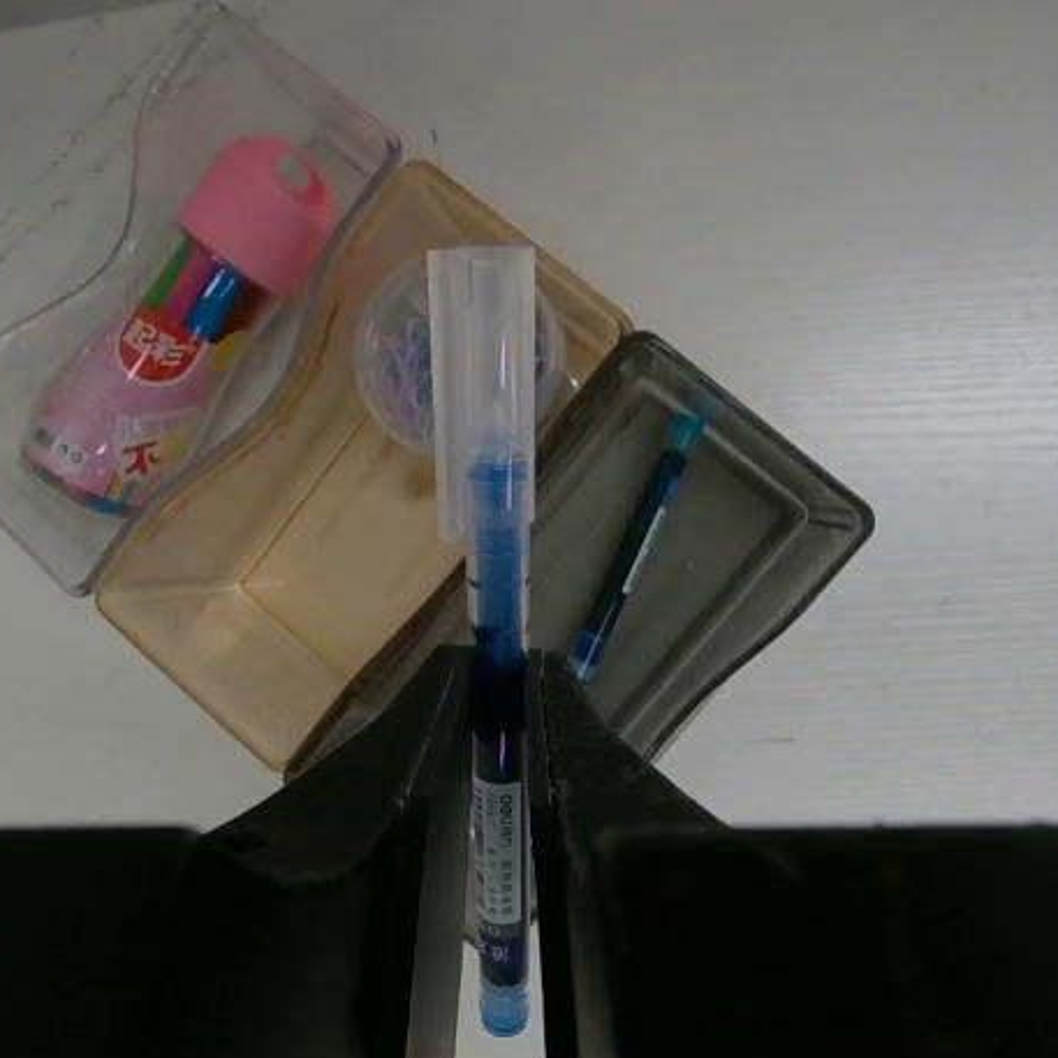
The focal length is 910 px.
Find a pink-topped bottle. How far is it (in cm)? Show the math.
Pixel: (126, 415)
Endpoints: (67, 494), (306, 161)
Apparent size = √((306 - 67)² + (494 - 161)²) = 410 px
Physical size ≈ 12.9 cm
Distance = focal length · physical size / apparent size = 910 · 12.9 / 410 = 28.6 cm
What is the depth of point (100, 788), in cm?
34.5
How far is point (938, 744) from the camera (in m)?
0.287
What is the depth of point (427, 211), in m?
0.245
